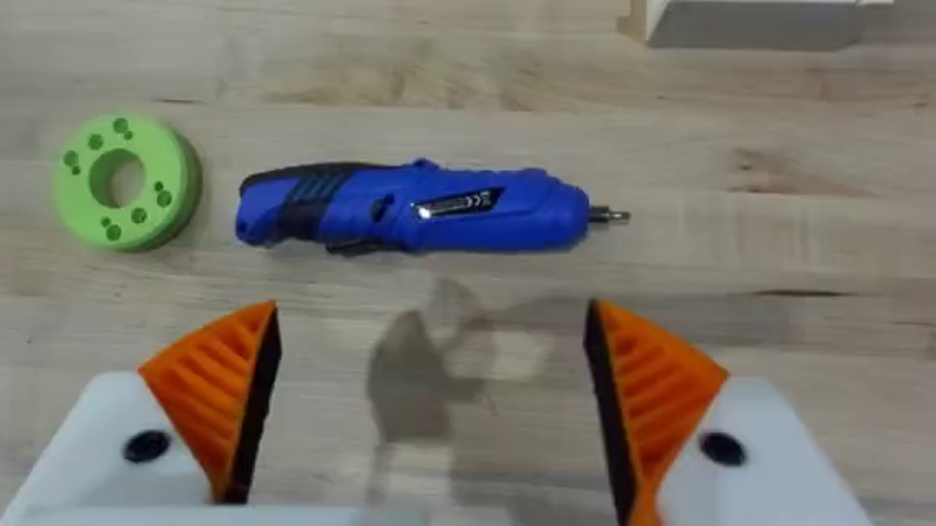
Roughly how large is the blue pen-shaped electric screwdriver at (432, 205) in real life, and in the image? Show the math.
True size: about 19.8 cm
Edge pixels: (239, 207), (589, 204)
Size in the image = sqrt((589 - 239)^2 + (207 - 204)^2) = 350 px
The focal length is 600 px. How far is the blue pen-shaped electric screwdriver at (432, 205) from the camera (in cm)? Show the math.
Depth = focal length * true size / size in the image = 600 * 19.8 / 350 = 33.9 cm
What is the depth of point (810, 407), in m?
0.339
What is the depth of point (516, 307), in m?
0.361
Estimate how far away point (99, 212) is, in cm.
37.2
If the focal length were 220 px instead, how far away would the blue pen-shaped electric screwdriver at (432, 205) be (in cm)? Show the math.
Depth = focal length * true size / size in the image = 220 * 19.8 / 350 = 12.4 cm
